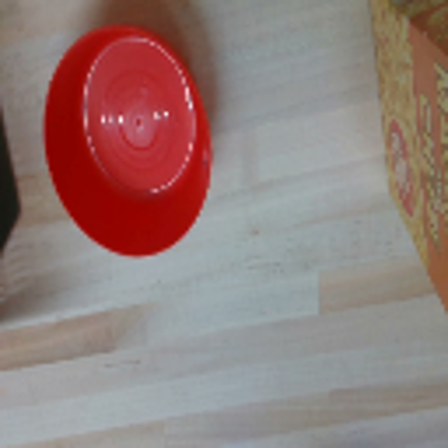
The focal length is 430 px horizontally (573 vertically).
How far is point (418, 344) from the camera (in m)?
0.431
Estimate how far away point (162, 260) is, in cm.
40.6
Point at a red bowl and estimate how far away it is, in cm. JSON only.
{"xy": [127, 145], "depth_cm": 36.7}
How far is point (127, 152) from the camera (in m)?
0.369
